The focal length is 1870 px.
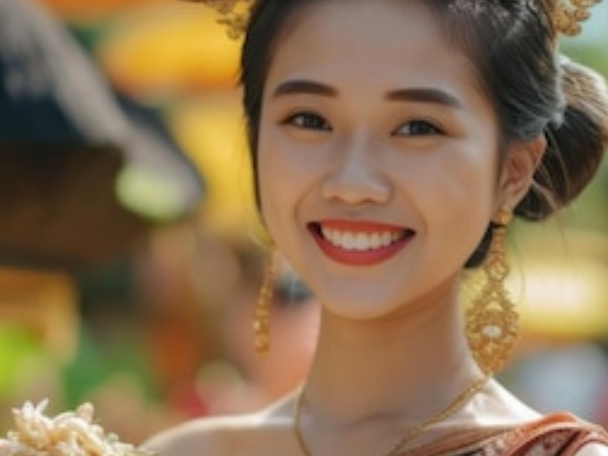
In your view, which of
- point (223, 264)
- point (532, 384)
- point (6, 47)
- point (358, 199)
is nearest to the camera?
point (358, 199)

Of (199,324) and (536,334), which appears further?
(199,324)

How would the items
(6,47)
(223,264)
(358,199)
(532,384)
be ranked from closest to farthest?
(358,199)
(6,47)
(532,384)
(223,264)

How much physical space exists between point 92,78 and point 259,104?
2047 millimetres

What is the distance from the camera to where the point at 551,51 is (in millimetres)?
2419

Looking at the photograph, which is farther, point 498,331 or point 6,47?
point 6,47

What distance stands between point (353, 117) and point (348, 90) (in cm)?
3

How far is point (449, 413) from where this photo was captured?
7.92ft

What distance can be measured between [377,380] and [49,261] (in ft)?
7.29

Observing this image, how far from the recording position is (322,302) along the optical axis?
237 centimetres

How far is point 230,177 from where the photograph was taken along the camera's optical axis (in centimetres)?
949

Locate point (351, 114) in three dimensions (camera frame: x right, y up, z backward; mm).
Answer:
(57, 138, -2275)

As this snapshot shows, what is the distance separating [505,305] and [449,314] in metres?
0.10

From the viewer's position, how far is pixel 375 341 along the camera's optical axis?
2.46 m

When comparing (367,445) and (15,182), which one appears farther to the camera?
(15,182)

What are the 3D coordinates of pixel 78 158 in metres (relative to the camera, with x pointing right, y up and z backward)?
(-0.47, 0.15, -3.89)

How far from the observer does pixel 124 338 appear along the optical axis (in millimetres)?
16491

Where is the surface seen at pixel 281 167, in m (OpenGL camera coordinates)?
(-0.03, 0.07, -2.31)

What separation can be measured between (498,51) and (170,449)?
0.73 m

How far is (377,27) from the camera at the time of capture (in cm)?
229

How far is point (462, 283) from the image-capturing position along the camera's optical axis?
2.58 meters

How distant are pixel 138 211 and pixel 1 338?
167 inches

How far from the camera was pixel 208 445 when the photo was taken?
257 cm
